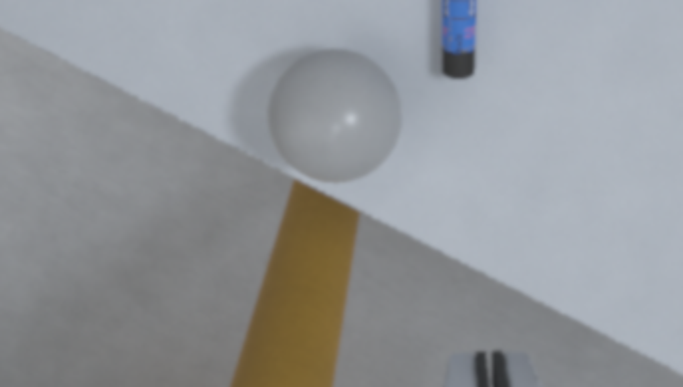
Which would the camera see as farther away: the spot at pixel 320,68 or the spot at pixel 2,126? the spot at pixel 2,126
Identify the one closer to the camera: the spot at pixel 316,384 or the spot at pixel 394,253. the spot at pixel 316,384
What's the camera's distance to the spot at pixel 326,34? 375 millimeters
How far would I have to move to get from the spot at pixel 320,68 to the spot at pixel 316,384 in a straight line? 457 millimeters
